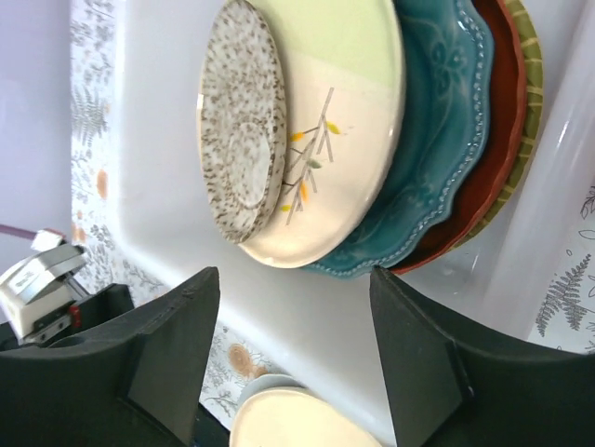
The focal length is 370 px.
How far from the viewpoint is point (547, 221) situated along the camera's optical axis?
12.4 centimetres

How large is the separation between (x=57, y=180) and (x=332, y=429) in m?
0.649

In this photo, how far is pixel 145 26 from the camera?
27.7 centimetres

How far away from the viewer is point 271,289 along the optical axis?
254 millimetres

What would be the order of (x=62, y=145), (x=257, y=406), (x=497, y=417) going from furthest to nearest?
(x=62, y=145) → (x=257, y=406) → (x=497, y=417)

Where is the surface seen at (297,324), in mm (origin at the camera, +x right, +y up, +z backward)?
(0, -60, -225)

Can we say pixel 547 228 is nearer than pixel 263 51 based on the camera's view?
Yes

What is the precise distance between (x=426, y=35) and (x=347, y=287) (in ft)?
0.553

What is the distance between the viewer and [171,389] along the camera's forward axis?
0.093 metres

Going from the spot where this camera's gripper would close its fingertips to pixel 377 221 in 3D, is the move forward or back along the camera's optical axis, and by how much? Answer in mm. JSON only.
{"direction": "forward", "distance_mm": 64}

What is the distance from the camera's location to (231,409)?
18.23 inches

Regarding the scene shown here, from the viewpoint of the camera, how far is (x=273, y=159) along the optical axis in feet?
0.810

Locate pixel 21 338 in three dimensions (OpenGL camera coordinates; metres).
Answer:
(-0.214, -0.086, -0.280)

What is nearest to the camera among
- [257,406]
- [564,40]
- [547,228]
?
[547,228]

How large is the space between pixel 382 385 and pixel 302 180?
12.8 centimetres

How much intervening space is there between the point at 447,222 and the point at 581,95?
0.078m

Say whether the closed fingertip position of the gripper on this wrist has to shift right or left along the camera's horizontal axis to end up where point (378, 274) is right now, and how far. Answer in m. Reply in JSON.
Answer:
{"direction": "right", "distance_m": 0.031}

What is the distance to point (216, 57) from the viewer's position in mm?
292

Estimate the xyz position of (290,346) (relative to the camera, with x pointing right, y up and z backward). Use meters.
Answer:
(-0.004, -0.068, -0.210)

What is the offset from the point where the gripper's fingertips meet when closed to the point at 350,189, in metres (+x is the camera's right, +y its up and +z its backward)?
(0.031, 0.040, -0.054)

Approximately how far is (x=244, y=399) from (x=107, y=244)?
38.5 centimetres

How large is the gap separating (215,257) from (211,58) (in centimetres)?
16.2

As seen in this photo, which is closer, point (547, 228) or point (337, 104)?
point (547, 228)

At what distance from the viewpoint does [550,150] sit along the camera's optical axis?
12.1 centimetres

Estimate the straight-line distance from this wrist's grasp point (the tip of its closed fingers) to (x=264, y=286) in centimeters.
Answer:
11.2

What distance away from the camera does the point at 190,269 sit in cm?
27.0

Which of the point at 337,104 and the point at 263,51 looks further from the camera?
the point at 263,51
